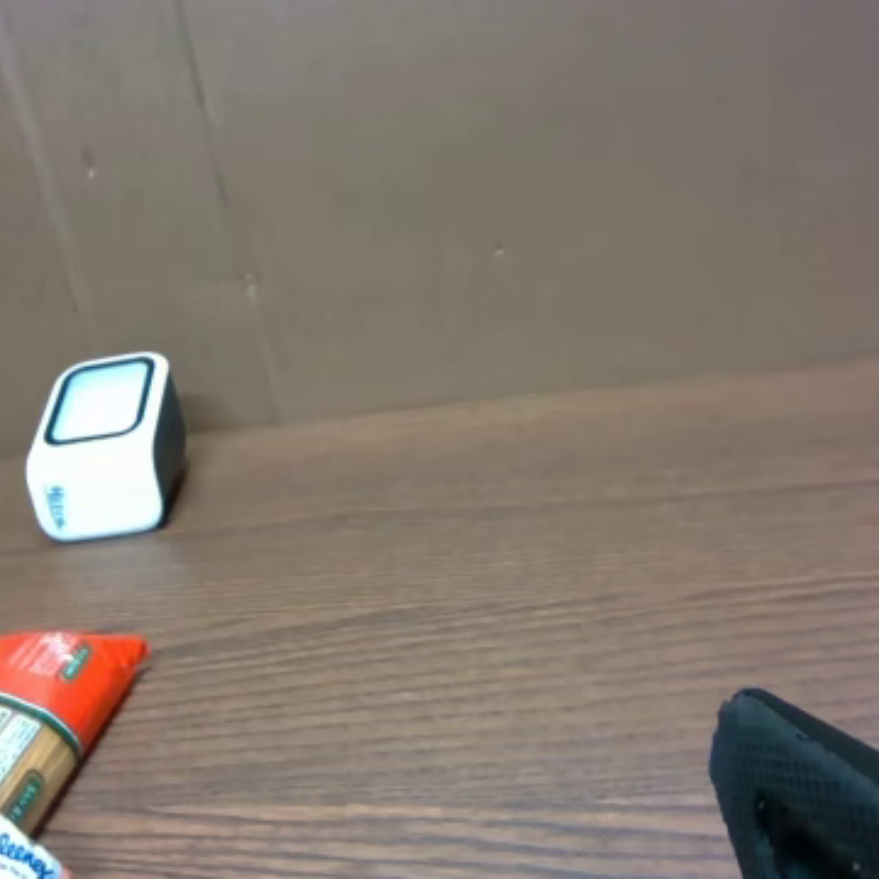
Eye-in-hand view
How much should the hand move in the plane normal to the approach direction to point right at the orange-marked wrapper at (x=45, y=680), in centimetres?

13.5 centimetres to the left, 17.7 centimetres down

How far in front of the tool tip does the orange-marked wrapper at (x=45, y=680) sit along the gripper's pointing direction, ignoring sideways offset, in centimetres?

20.6 centimetres

